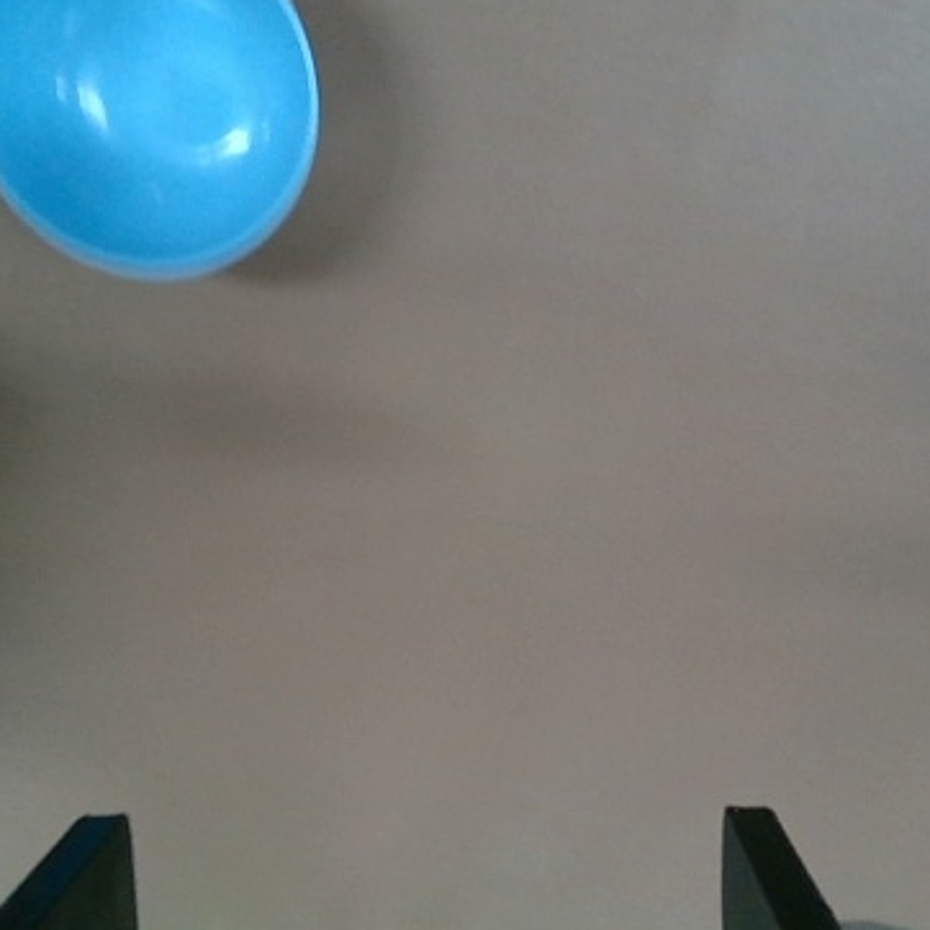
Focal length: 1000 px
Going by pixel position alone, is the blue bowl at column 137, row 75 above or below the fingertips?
above
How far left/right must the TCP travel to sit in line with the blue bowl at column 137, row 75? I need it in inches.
5.5 inches left
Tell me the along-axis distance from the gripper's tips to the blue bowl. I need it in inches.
10.5 inches
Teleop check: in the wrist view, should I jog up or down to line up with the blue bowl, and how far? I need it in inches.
7.8 inches up
